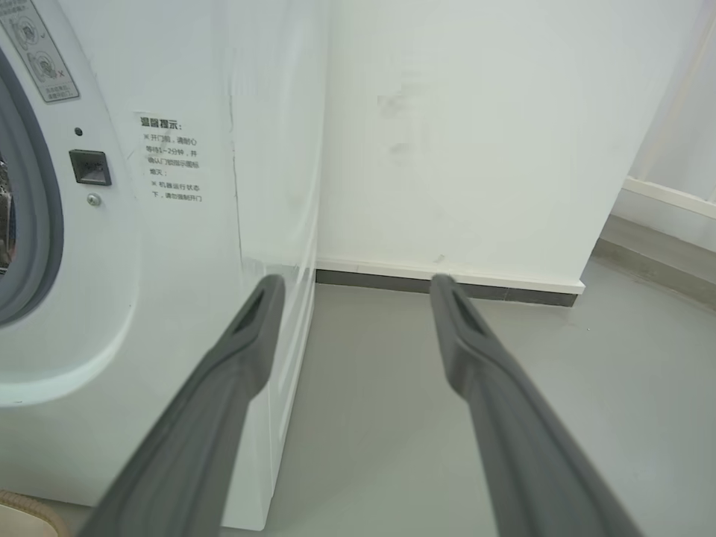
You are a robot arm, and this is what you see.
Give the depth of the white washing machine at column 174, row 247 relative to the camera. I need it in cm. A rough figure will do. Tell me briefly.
Roughly 24 centimeters.
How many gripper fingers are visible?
Two gripper fingers are visible.
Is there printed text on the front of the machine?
Yes, there is dark printed text on its front.
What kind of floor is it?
It is a smooth, plain gray floor.
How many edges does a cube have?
A cube has twelve edges.
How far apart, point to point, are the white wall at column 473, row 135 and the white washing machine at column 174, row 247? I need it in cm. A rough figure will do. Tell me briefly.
Around 71 centimeters.
